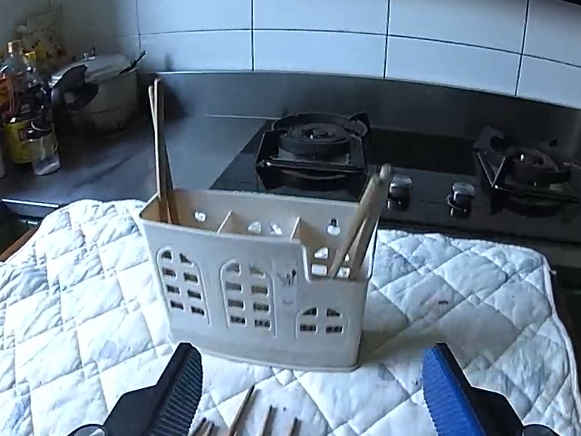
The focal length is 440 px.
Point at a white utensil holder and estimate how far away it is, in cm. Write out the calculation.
Location: (248, 291)
Edge pixels: (155, 269), (367, 289)
Size in the image = sqrt((367 - 155)**2 + (289 - 269)**2) = 213 px
True size ~ 18.2 cm
Depth = focal length * true size / size in the image = 440 * 18.2 / 213 = 37.6 cm
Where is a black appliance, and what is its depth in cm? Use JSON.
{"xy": [498, 184], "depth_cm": 75.0}
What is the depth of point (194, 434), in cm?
32.7
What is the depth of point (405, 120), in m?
1.017
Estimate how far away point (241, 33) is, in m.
1.003
